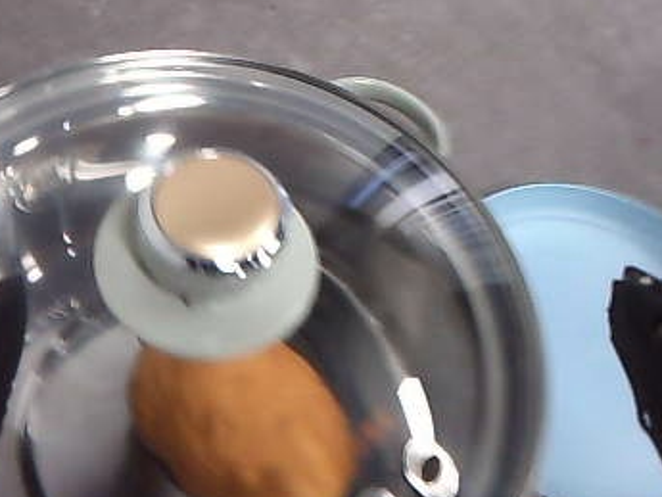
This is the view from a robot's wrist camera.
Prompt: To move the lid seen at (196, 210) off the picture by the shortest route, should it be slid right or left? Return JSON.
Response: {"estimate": "left"}

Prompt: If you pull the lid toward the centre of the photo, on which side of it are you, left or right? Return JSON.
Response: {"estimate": "right"}

